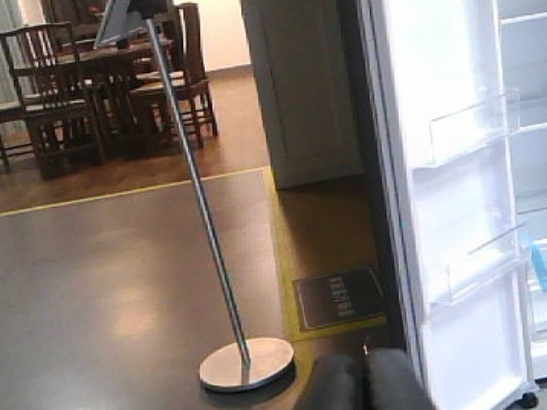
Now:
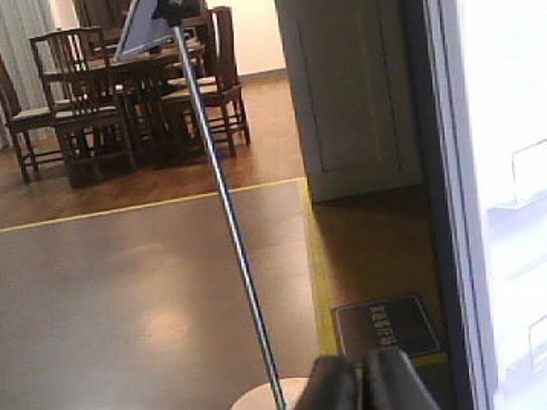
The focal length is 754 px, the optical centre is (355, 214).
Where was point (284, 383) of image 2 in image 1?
[250, 342]
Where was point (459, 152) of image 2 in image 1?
[387, 121]
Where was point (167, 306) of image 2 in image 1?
[140, 283]
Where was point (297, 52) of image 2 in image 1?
[261, 48]
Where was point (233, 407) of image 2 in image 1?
[202, 364]
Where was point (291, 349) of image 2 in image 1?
[257, 315]
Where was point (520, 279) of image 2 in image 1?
[443, 230]
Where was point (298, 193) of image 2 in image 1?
[263, 181]
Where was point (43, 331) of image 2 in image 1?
[22, 307]
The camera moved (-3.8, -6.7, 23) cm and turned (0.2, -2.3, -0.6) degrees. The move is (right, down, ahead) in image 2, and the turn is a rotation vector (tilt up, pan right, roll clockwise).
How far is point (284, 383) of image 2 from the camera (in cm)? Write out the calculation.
In image 1: (250, 342)
Lens distortion: small
Corrected for the turn = (250, 342) rotated by (-0.2, 2.3, 0.6) degrees = (279, 343)
Shift in y = 343 − 383 = -40 px
Pixels from centre = 343 − 214 = 129 px
Depth = (focal length × move down − pixels from centre × move ahead) / shift = (754 × (-6.7) − 129 × 23) / (-40) = (-5051.8 − 2967) / (-40) = -8018.8 / (-40) = 200.5 cm
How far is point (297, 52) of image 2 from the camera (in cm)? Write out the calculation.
In image 1: (261, 48)
Lens distortion: small
Corrected for the turn = (261, 48) rotated by (-0.2, 2.3, 0.6) degrees = (293, 51)
Shift in x = 293 − 297 = -4 px, too small to triangulate
Depth ≈ 382.5 cm
